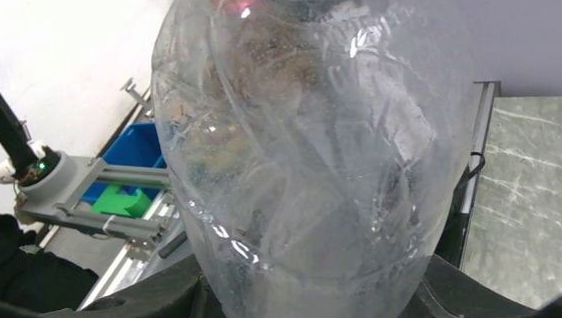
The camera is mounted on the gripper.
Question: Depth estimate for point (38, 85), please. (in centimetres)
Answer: 240.8 centimetres

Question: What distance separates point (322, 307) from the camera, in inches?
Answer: 3.3 inches

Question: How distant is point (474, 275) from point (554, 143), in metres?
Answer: 0.246 metres

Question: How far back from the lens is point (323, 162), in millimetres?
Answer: 79 millimetres

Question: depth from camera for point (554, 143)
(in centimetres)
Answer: 59.0 centimetres

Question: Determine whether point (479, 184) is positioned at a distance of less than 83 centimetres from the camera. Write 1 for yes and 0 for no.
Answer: 1

